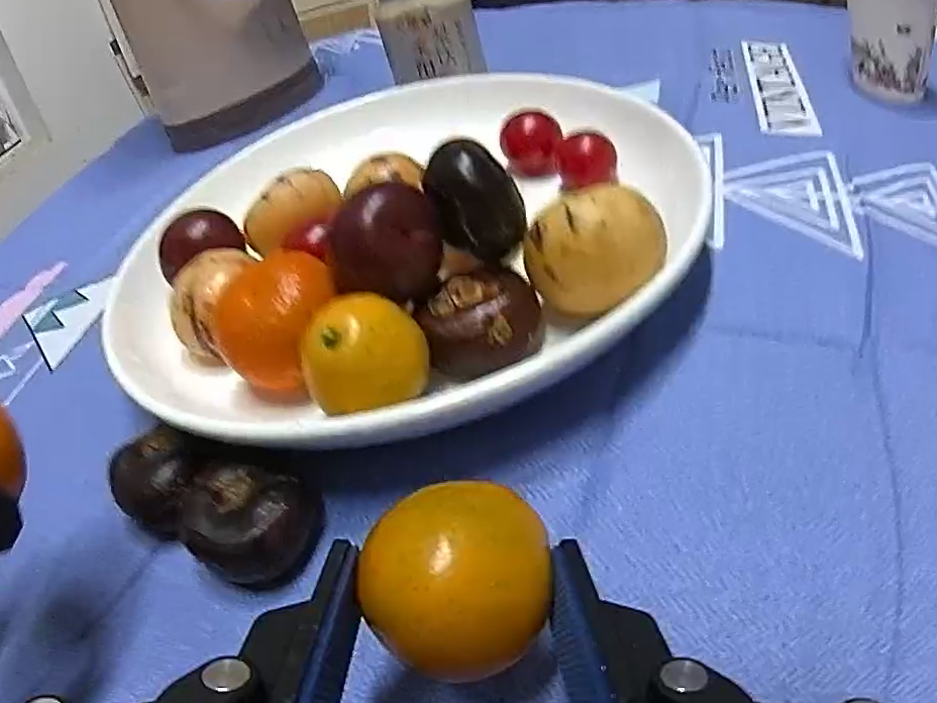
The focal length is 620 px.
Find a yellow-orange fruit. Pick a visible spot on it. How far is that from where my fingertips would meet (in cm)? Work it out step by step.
Where the fingertips would meet: pixel (456, 576), depth ~ 12.9 cm
Yellow-orange fruit: pixel (455, 577), depth ~ 10.1 cm
Forward = object depth - fingertip depth = 10.1 - 12.9 = -2.8 cm
Right of the fingertips ~ 0.0 cm
Down from the fingertips ~ -0.8 cm
Total distance = sqrt(forward**2 + right**2 + down**2) = sqrt((-2.8)**2 + 0.0**2 + (-0.8)**2) = 2.9 cm
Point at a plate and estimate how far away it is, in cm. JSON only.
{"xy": [674, 145], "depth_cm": 22.7}
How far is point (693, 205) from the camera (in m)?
0.195
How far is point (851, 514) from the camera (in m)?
0.139
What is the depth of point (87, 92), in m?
1.196
